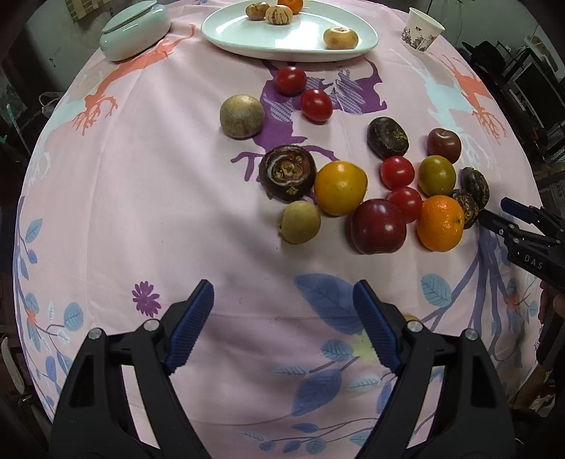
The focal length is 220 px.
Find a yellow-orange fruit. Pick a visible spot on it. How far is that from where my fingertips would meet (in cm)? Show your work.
Where the fingertips would meet: at (282, 281), depth: about 13.1 cm
Yellow-orange fruit: at (340, 187), depth: about 13.7 cm
Ahead = object depth - fingertip depth = 13.7 - 13.1 = 0.6 cm
Right of the fingertips: about 3.8 cm
Down from the fingertips: about -5.9 cm
Straight-line distance = sqrt(ahead^2 + right^2 + down^2) = sqrt(0.6^2 + 3.8^2 + (-5.9)^2) = 7.0 cm
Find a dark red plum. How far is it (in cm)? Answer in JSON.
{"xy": [378, 226], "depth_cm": 12.9}
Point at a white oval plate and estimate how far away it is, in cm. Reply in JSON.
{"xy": [283, 39], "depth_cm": 22.0}
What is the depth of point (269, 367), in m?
0.129
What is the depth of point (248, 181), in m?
0.166
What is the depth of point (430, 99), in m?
0.211
